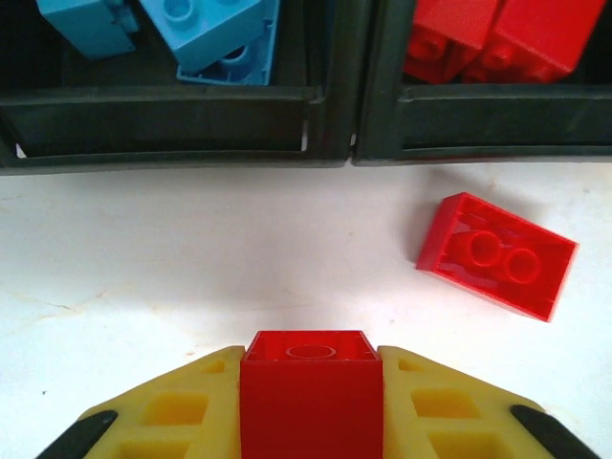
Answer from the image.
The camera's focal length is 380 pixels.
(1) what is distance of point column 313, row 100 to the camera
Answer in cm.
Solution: 11.0
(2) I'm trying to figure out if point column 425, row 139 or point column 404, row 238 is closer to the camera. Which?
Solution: point column 425, row 139
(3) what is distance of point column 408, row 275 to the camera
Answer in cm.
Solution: 15.7
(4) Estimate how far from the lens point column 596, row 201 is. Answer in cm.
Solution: 16.4
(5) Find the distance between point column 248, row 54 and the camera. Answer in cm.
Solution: 13.1
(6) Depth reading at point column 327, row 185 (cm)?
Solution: 15.6
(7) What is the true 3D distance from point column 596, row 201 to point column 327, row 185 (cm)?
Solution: 11.9
